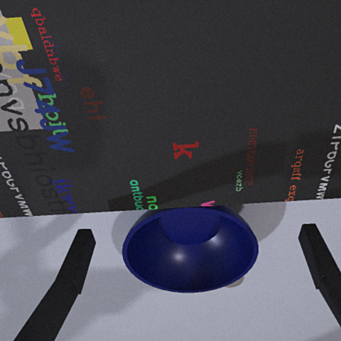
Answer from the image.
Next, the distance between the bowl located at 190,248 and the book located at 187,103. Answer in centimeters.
about 13.9 cm
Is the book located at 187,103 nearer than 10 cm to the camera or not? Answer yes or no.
no
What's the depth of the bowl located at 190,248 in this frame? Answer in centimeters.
about 23.2 cm
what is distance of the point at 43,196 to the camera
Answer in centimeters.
about 16.1 cm
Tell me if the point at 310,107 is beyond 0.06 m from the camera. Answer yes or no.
yes
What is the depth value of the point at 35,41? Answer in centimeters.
about 11.3 cm
